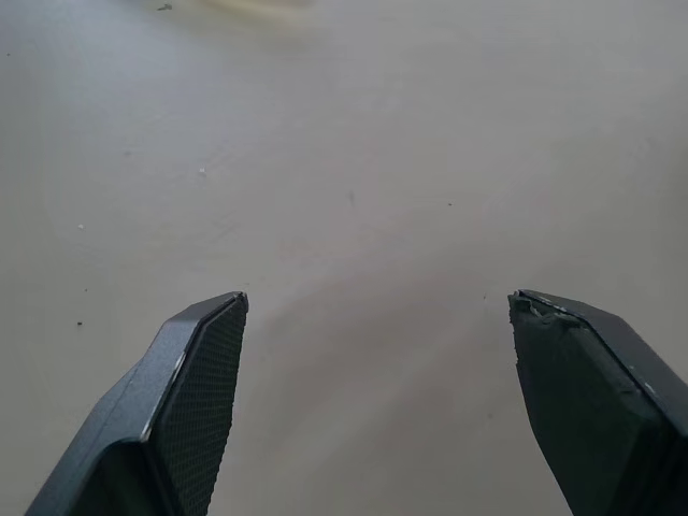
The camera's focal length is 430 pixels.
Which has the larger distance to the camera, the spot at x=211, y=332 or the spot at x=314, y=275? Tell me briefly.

Probably the spot at x=314, y=275.

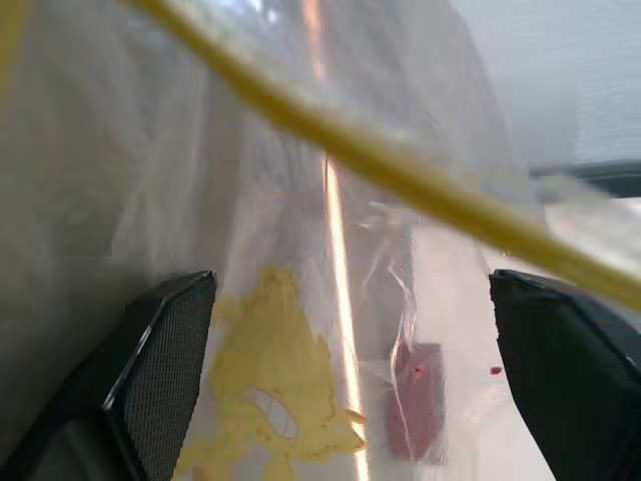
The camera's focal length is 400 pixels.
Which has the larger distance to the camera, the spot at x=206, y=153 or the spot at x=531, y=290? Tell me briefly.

Probably the spot at x=206, y=153.

